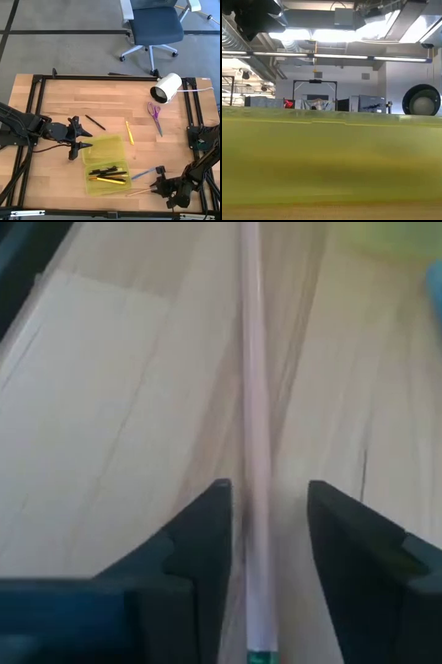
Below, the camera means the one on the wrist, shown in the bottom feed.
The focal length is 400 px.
How far are the gripper fingertips from the thin pale pencil near column 252, row 406? No need to be exact. Say it as you would aloud. -> Three centimetres.
